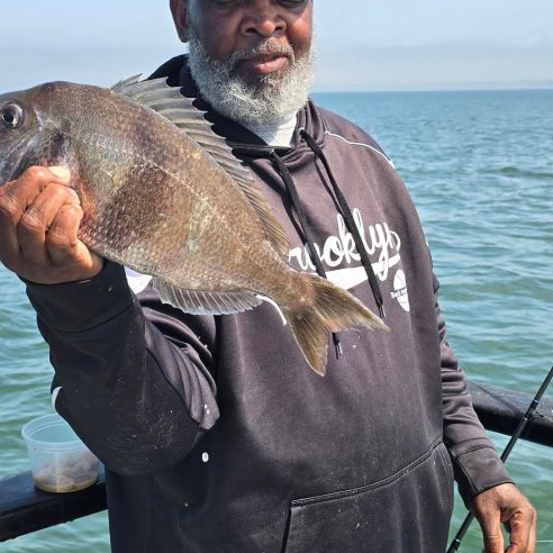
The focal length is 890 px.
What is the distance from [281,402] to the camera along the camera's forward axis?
2059 millimetres

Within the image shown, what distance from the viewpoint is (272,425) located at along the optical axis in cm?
203

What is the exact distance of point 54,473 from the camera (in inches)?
100

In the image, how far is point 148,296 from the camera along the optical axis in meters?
2.04

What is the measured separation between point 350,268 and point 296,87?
0.53m

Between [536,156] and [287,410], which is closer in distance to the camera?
[287,410]

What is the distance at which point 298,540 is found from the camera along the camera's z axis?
6.83 feet

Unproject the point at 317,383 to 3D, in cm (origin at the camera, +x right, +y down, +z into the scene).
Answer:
(10, 25, 212)

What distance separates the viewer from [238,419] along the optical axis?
78.4 inches

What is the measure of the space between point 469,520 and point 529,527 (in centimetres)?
50

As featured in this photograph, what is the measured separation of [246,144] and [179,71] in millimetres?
353

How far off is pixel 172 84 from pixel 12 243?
104 centimetres

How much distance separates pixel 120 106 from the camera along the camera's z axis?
182 cm

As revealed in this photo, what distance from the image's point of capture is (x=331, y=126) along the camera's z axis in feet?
8.66

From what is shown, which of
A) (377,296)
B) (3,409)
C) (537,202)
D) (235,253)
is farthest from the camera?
(537,202)

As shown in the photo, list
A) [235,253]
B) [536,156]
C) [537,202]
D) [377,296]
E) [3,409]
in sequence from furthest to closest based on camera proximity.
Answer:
1. [536,156]
2. [537,202]
3. [3,409]
4. [377,296]
5. [235,253]

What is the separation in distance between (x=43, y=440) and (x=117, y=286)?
42.9 inches

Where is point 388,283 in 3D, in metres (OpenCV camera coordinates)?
(0.31, 0.02, 2.45)

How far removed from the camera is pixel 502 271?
14463mm

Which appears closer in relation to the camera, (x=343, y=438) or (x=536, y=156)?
(x=343, y=438)

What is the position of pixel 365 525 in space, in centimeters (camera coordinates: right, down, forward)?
(22, 60, 218)

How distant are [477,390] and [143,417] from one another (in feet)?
5.78

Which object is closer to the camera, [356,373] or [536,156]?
[356,373]
